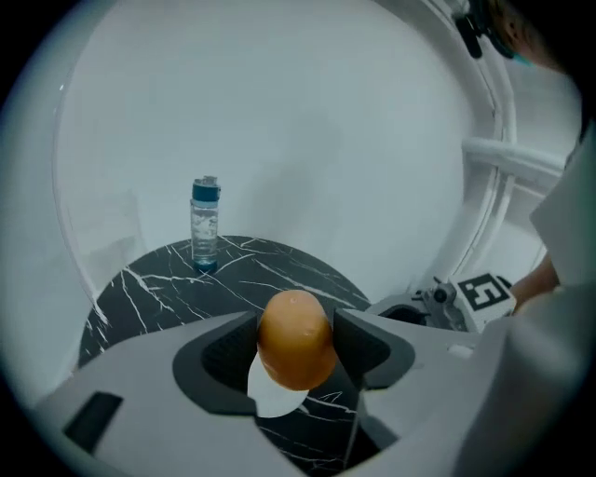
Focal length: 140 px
Find the orange fruit. Give the pixel, then the depth in centimetres. -> (296, 338), 9 centimetres
